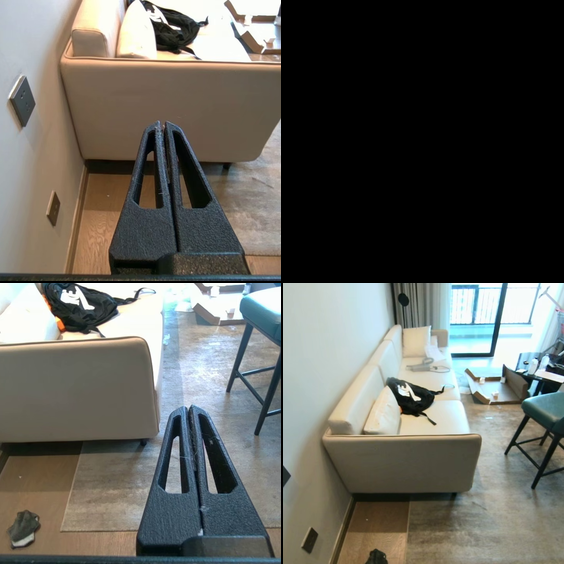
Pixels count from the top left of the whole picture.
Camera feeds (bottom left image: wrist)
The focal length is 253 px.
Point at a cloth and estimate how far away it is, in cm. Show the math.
Position in the image: (22, 527)
Endpoints: (12, 525), (35, 536)
Size in the image = √((35 - 12)² + (536 - 525)²) = 25 px
True size ≈ 11.3 cm
Distance = focal length · true size / size in the image = 253 · 11.3 / 25 = 114.4 cm
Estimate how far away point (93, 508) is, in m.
1.150
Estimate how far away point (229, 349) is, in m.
1.881
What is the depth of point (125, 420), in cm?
111.7
